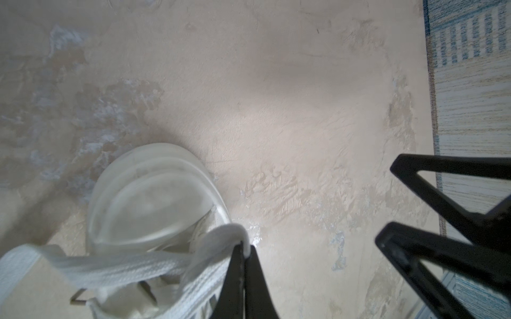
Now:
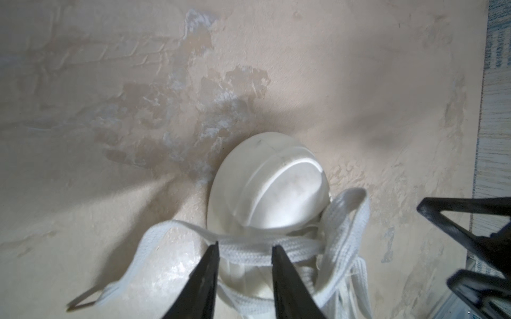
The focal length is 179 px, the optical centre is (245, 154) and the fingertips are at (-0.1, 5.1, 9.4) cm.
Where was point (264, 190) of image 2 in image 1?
[113, 205]
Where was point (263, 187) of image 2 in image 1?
[111, 202]
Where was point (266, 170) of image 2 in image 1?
[118, 183]
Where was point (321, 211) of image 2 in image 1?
[195, 223]
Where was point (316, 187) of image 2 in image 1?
[181, 198]
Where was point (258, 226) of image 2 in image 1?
[111, 243]
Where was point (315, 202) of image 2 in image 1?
[183, 214]
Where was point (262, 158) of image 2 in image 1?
[119, 171]
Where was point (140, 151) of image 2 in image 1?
[2, 171]
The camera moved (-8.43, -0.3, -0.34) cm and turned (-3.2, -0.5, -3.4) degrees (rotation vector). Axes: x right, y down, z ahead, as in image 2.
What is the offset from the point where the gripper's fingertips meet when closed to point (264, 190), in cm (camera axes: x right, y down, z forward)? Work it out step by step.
Match in image 1: (113, 205)
Lens distortion: small
Corrected for the turn = (113, 205) rotated by (3.2, 0.5, 3.4) degrees = (115, 186)
Shift in x = 115 - 264 = -149 px
Pixels from centre = 115 - 245 = -130 px
Depth = (focal length × move right - pixels from centre × move ahead) / shift = (179 × (-8.43) - (-130) × (-0.34)) / (-149) = (-1508.97 - 44.2) / (-149) = -1553.17 / (-149) = 10.4 cm
Right of the camera = (x - centre x) × depth / focal length = (264 - 245) × 10.4 / 179 = 1.1 cm
Down from the camera = (y - centre y) × depth / focal length = (190 - 154) × 10.4 / 179 = 2.1 cm
Offset = (right, down, depth) - fingertips = (1.1, 2.1, 10.4) - (-0.1, 5.1, 9.4) = (1.2, -3.0, 1.0) cm
Is that point where the fingertips would close? no
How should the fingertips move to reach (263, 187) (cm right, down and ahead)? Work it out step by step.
Match in image 1: (111, 202)
Lens distortion: small
Corrected for the turn = (111, 202) rotated by (3.2, 0.5, 3.4) degrees = (113, 183)
Shift in x = 113 - 263 = -150 px
Pixels from centre = 113 - 245 = -132 px
Depth = (focal length × move right - pixels from centre × move ahead) / shift = (179 × (-8.43) - (-132) × (-0.34)) / (-150) = (-1508.97 - 44.88) / (-150) = -1553.85 / (-150) = 10.4 cm
Right of the camera = (x - centre x) × depth / focal length = (263 - 245) × 10.4 / 179 = 1.0 cm
Down from the camera = (y - centre y) × depth / focal length = (187 - 154) × 10.4 / 179 = 1.9 cm
Offset = (right, down, depth) - fingertips = (1.0, 1.9, 10.4) - (-0.1, 5.1, 9.4) = (1.1, -3.2, 1.0) cm
Is that point where the fingertips would close? no
